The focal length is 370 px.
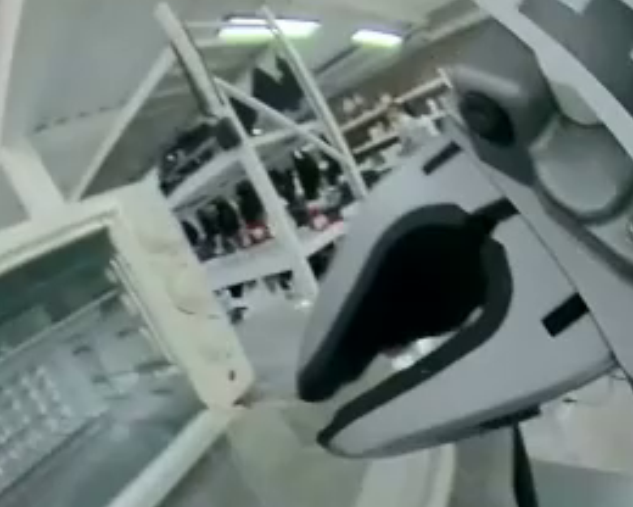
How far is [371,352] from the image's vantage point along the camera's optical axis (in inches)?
6.36

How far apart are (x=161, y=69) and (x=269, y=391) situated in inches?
53.23

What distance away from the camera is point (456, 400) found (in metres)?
0.108

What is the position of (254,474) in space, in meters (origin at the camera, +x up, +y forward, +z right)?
(-0.182, 0.272, -0.041)

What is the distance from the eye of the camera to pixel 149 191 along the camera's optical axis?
36.5 centimetres

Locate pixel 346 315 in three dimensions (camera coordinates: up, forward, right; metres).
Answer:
(-0.023, 0.149, 0.012)

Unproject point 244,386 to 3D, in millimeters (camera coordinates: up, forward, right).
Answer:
(-141, 379, -72)

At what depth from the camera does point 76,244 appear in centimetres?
28.8

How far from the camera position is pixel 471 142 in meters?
0.137

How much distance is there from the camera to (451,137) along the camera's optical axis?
0.474ft

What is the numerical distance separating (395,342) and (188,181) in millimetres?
1481

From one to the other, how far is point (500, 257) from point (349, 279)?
0.057 meters

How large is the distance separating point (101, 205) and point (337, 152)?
1.544 meters

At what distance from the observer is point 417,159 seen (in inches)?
6.00

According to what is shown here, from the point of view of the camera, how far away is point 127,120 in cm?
154.1

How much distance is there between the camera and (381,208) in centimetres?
15.6
